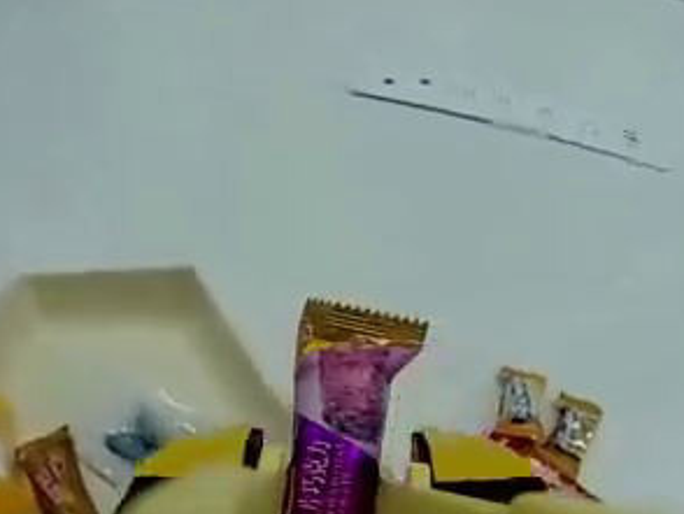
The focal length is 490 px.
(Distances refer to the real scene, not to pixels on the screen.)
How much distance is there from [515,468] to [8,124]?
0.55 meters

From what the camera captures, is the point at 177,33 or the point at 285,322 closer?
the point at 285,322

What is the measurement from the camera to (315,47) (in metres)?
0.49

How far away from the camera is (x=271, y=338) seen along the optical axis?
0.875ft

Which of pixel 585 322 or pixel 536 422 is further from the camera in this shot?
pixel 585 322

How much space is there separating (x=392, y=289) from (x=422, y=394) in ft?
0.22

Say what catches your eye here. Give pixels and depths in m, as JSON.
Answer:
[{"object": "purple snack packet", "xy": [338, 440], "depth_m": 0.122}]

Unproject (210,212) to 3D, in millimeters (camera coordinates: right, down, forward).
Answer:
(-91, -30, 332)

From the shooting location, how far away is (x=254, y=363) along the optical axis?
0.719 feet

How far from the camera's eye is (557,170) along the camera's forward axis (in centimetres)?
35.2

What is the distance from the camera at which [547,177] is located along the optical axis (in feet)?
1.14

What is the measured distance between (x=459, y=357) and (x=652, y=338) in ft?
0.41

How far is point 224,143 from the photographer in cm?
38.3

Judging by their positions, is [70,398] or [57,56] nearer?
[70,398]

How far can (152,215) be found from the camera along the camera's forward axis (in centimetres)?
33.2

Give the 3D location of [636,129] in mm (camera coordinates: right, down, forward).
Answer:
(276, -113, 389)

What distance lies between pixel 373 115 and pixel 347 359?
30.7 cm

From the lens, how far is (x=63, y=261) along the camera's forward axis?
303mm
